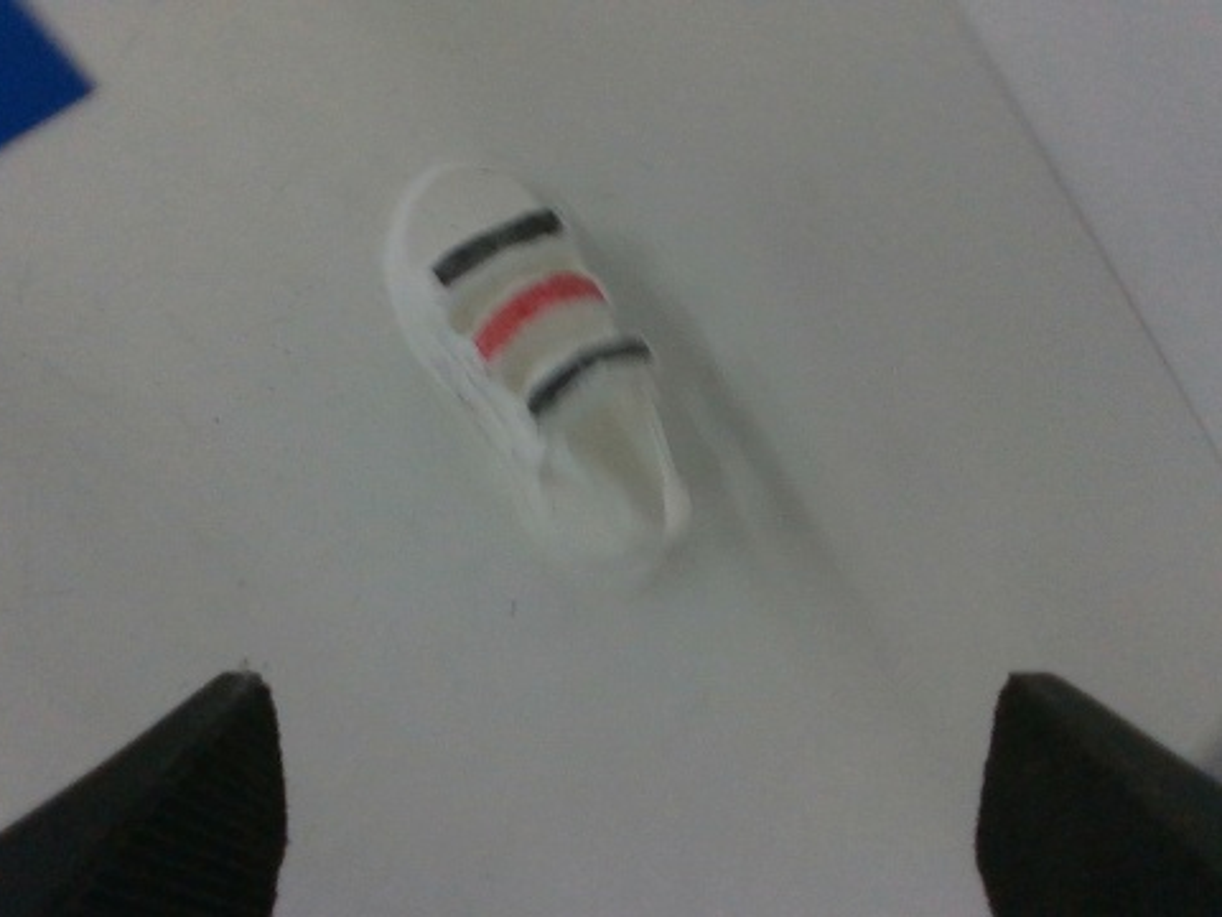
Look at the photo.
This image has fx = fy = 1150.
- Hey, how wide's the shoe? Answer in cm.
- 4.9 centimetres
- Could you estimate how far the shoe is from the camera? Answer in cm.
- 30.8 centimetres
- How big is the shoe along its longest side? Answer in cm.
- 12.7 centimetres
